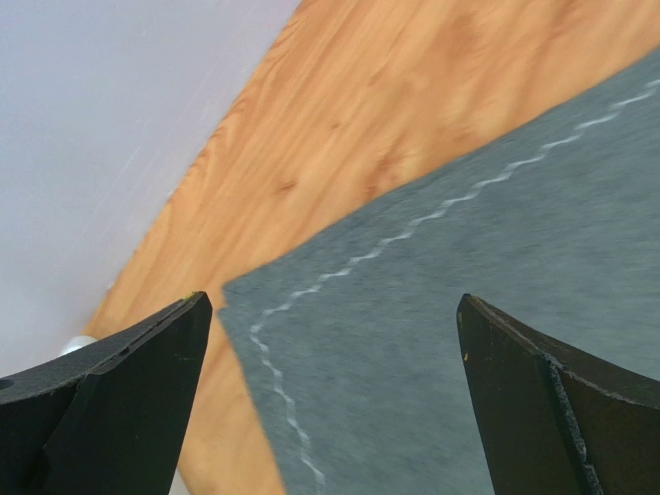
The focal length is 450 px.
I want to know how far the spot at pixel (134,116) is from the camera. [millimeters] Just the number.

302

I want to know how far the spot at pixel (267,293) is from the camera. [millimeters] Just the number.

301

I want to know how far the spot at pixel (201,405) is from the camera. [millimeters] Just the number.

295

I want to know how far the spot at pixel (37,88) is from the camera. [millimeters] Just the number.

249

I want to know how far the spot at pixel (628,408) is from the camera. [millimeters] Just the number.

64

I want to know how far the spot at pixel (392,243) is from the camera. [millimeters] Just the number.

281

